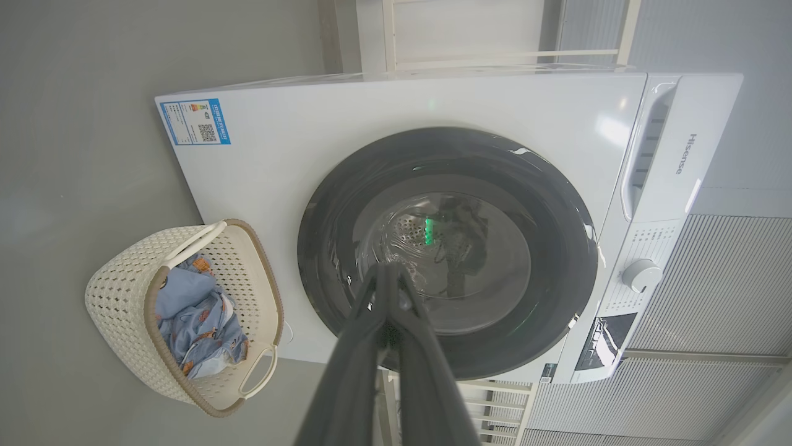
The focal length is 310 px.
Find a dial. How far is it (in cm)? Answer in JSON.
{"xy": [640, 275], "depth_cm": 46.0}
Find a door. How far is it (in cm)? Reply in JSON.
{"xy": [334, 248], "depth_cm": 50.7}
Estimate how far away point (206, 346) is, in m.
0.473
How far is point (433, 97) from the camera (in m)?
0.398
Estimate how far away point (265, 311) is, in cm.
60.3
